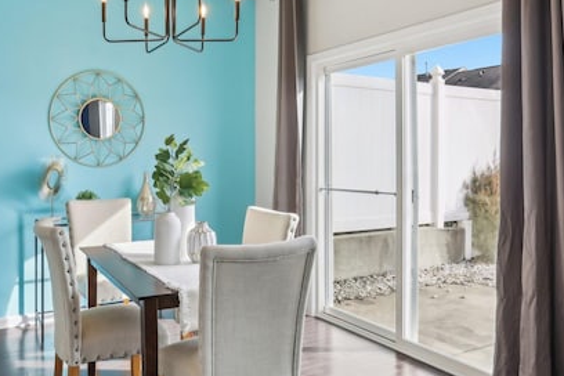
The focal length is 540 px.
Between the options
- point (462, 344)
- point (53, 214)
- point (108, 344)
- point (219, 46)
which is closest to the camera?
point (108, 344)

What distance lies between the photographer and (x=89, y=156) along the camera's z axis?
4.05 m

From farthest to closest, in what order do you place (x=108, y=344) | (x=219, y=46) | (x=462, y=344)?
(x=219, y=46) > (x=462, y=344) > (x=108, y=344)

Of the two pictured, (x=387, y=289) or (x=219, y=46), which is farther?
(x=219, y=46)

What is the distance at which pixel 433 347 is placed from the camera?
3.35 meters

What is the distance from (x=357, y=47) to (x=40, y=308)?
295 centimetres

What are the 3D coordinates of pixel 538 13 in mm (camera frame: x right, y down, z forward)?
(1120, -769, 2409)

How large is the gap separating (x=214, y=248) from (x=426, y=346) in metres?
2.06

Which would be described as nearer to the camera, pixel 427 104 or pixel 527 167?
pixel 527 167

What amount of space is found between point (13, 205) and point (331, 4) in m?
2.72

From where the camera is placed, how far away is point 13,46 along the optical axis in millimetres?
3703

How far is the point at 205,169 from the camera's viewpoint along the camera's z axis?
181 inches

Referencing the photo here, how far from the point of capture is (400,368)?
3.24 m

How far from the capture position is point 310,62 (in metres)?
4.13

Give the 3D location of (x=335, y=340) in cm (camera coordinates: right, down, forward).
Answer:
(35, 102, 369)

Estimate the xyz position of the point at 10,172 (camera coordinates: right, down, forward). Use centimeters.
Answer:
(-195, -11, 375)

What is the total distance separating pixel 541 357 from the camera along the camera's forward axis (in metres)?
2.42

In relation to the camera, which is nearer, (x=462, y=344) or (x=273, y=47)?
(x=462, y=344)

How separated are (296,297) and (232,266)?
342 millimetres

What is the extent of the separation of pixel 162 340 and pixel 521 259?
1.66 meters

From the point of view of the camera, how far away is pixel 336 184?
414 cm

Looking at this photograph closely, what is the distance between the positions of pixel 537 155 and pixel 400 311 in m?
1.48

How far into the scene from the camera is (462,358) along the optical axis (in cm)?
315
